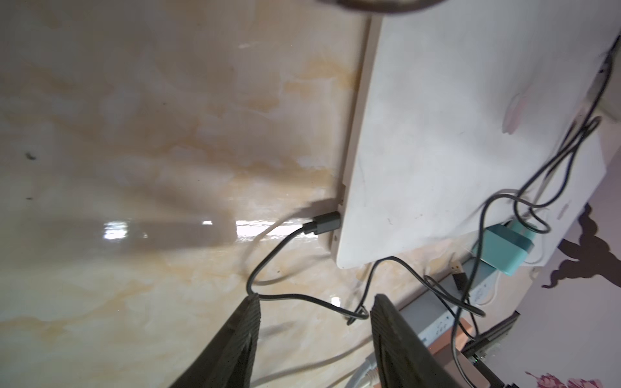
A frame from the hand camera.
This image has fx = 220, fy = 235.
### Between the point at x=450, y=79 and the point at x=98, y=306, which is further from where the shot was taken?
The point at x=450, y=79.

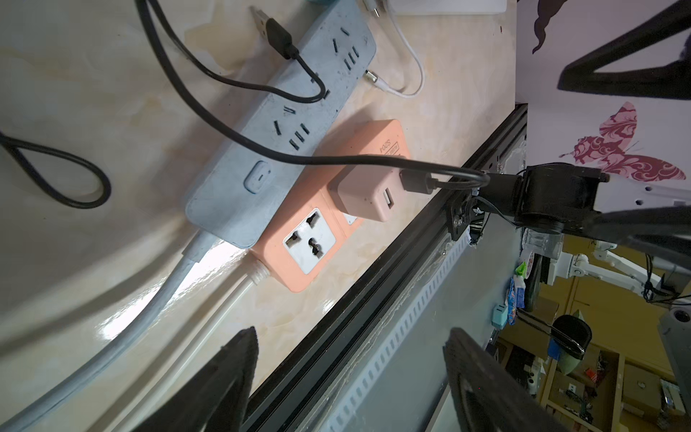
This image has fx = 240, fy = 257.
### Between the point at x=427, y=285 and the point at x=117, y=171, which is further from where the shot was taken?
The point at x=427, y=285.

